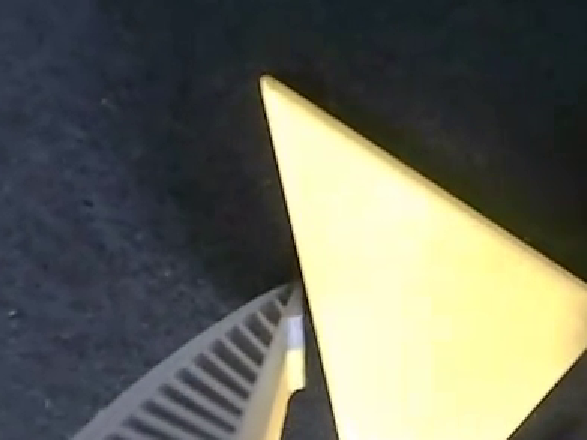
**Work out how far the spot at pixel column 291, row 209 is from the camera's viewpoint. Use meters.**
0.113m.

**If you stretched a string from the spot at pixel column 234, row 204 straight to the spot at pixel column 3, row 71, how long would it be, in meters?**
The distance is about 0.040m.

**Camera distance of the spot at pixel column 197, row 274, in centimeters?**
Maybe 12.1cm.

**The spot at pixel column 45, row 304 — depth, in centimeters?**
It's roughly 12.6cm from the lens.

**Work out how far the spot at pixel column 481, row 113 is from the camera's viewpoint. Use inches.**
I'd estimate 4.1in.

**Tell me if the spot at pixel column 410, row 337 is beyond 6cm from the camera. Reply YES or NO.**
YES

